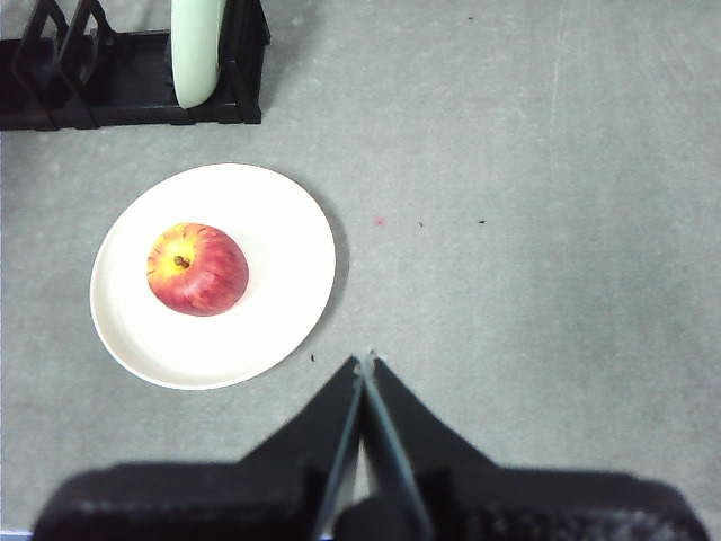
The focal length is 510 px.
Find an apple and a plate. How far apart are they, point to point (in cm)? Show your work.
Apple: at (196, 264), depth ≈ 37.4 cm
Plate: at (176, 349), depth ≈ 41.5 cm
Gap across the image ≈ 7.6 cm
Depth gap = 41.5 − 37.4 = 4.1 cm
Total distance = √(gap across the image² + depth gap²) = √(7.6² + 4.1²) = 8.6 cm
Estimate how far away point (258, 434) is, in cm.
38.6
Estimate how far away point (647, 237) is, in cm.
42.5
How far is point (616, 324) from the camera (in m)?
0.398
